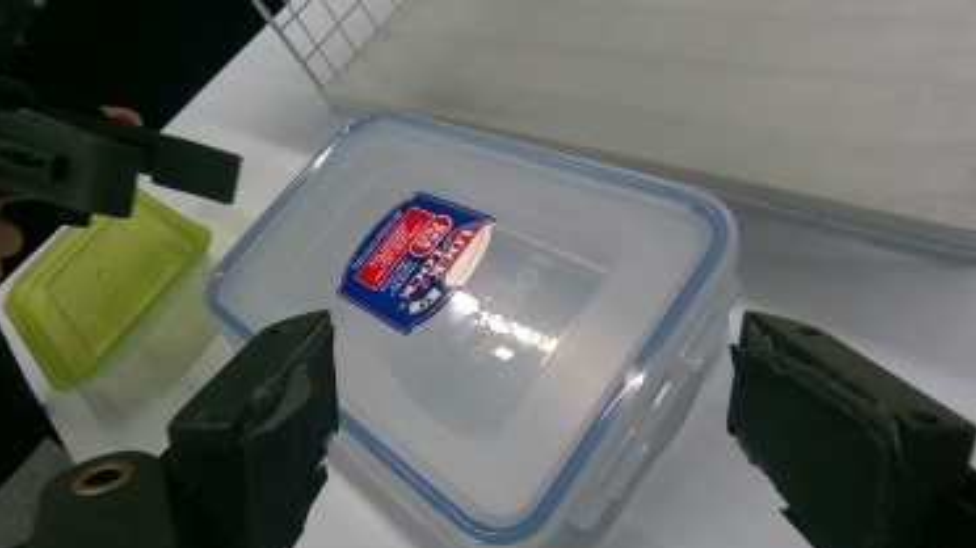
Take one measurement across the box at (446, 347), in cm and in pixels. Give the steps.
True size ≈ 12.5 cm
Edges: (356, 459), (596, 164)
Size in pixels = √((596 - 356)² + (459 - 164)²) = 380 px
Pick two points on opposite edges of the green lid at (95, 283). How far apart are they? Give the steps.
True size ≈ 10.6 cm
Edges: (33, 353), (165, 208)
Size in pixels = √((165 - 33)² + (353 - 208)²) = 196 px
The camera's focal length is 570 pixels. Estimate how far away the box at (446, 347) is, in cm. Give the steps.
Distance from the camera = focal length · true size / size in pixels = 570 · 12.5 / 380 = 18.8 cm
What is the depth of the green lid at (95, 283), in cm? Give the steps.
Distance from the camera = focal length · true size / size in pixels = 570 · 10.6 / 196 = 30.8 cm
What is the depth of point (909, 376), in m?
0.190
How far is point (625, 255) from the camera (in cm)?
17.2
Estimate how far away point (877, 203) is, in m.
0.209
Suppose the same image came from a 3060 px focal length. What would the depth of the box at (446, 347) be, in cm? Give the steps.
Distance from the camera = focal length · true size / size in pixels = 3060 · 12.5 / 380 = 100.7 cm
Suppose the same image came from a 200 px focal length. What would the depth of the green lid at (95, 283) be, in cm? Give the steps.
Distance from the camera = focal length · true size / size in pixels = 200 · 10.6 / 196 = 10.8 cm
